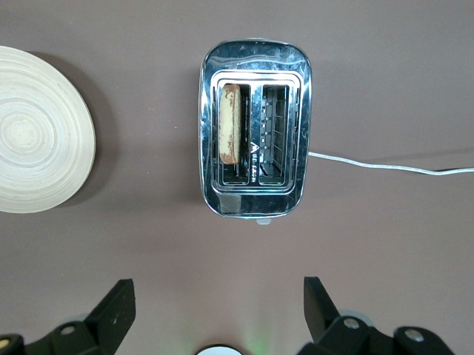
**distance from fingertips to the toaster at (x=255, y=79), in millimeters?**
I'd put it at 289 millimeters.

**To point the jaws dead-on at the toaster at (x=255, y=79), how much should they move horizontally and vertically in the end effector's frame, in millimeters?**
Move 36 millimeters right and 165 millimeters up.

